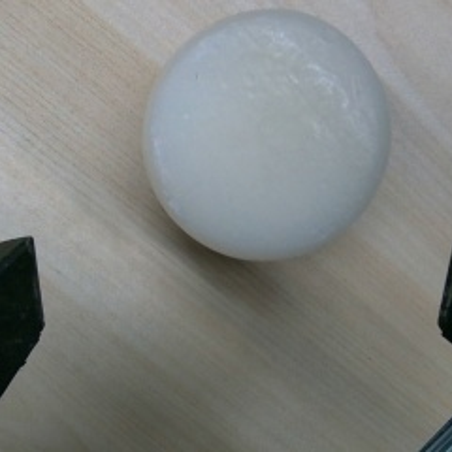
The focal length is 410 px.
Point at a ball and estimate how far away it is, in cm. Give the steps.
Position in the image: (266, 132)
Opposite edges: (144, 135), (388, 135)
Size in pixels = 388 - 144 = 244 px
Real size ≈ 6.5 cm
Depth = focal length · real size / size in pixels = 410 · 6.5 / 244 = 10.9 cm
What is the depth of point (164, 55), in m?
0.14
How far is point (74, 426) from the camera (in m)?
0.16
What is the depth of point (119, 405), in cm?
15.7
